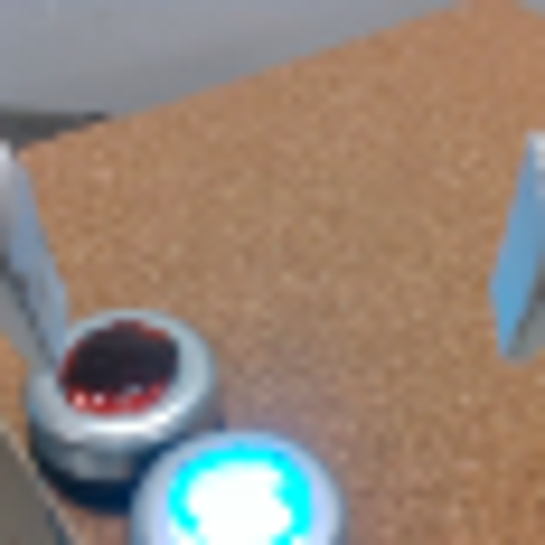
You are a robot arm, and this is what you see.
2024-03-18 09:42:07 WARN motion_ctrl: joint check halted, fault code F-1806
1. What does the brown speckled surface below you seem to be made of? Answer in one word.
Cork
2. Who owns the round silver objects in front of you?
I can't tell from the photo who owns them.
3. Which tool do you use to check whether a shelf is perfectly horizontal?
A spirit level
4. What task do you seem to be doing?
I seem to be reaching with an open gripper toward the round, button-like objects, perhaps to press or grasp one.
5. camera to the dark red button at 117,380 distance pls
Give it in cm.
The dark red button at 117,380 appears at a camera distance of 33.9 cm.
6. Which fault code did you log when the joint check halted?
The logged fault code was F-1806.
